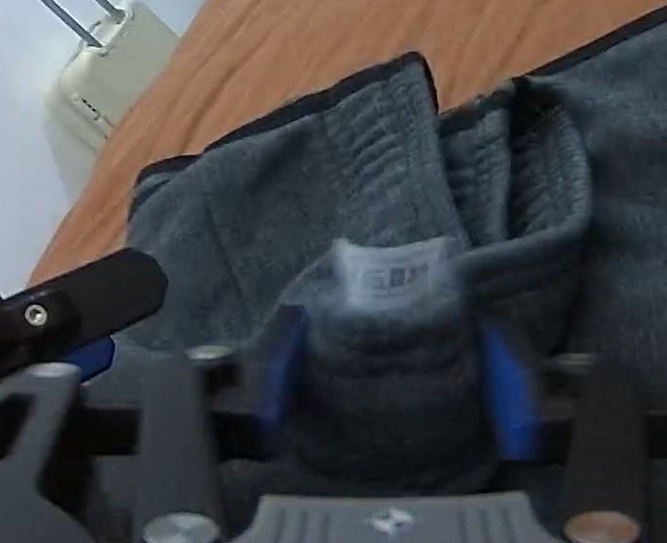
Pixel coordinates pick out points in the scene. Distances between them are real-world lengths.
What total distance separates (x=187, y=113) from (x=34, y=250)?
1.357 metres

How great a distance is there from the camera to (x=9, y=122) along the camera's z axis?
1756 mm

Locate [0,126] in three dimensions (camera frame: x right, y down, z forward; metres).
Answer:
(-0.879, -0.349, 1.734)

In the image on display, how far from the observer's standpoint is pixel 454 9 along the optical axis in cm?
37.2

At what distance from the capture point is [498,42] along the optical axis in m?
0.322

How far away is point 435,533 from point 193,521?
0.022 m

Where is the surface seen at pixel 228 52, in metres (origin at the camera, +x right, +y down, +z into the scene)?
(-0.091, -0.182, 0.589)

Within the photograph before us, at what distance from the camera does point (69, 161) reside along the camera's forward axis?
1.881 metres

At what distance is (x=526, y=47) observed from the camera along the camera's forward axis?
303mm

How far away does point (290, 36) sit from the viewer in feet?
1.692

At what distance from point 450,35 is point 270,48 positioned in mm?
209

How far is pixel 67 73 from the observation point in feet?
5.706

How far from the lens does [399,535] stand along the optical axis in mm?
64
